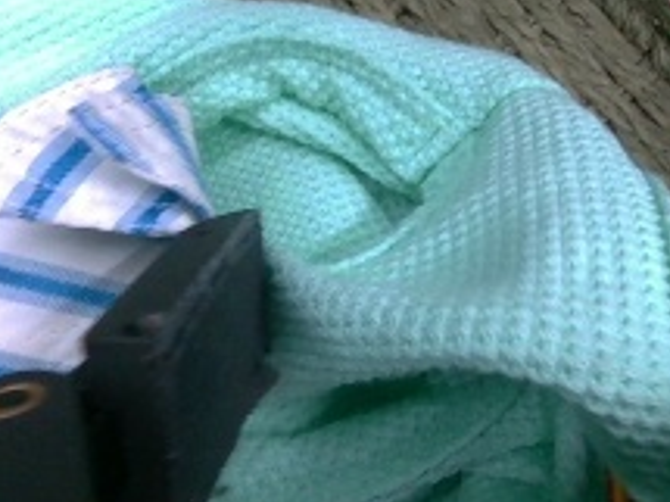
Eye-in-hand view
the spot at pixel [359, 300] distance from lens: 9.1 cm.
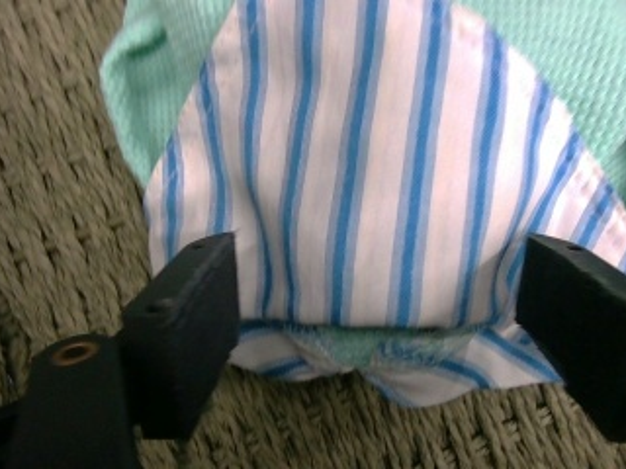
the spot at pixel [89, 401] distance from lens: 5.6 cm.
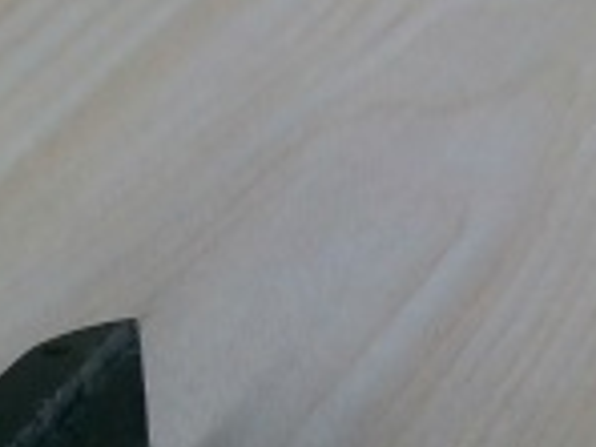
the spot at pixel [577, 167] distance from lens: 12.8 cm.
